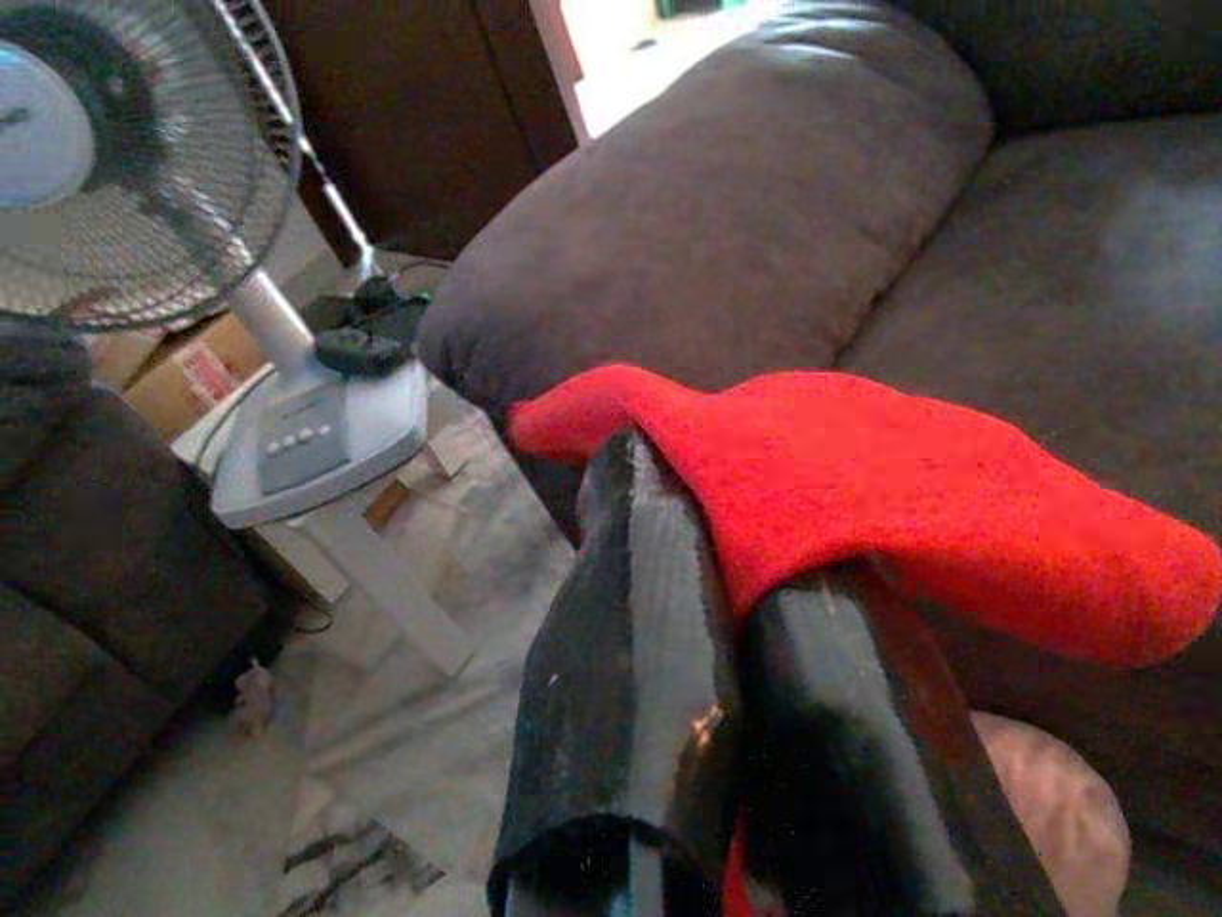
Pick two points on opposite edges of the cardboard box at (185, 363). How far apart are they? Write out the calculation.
Actual size ≈ 10.1 cm
Opposite edges: (166, 341), (217, 402)
Size in the image = √((217 − 166)² + (402 − 341)²) = 80 px
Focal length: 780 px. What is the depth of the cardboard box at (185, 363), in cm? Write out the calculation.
Depth = focal length × actual size ÷ size in the image = 780 × 10.1 ÷ 80 = 98.5 cm
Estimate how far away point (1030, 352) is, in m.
0.490
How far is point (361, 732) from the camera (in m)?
1.004
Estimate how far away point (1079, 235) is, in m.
0.552
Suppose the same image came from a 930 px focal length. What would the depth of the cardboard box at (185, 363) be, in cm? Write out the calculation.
Depth = focal length × actual size ÷ size in the image = 930 × 10.1 ÷ 80 = 117.4 cm
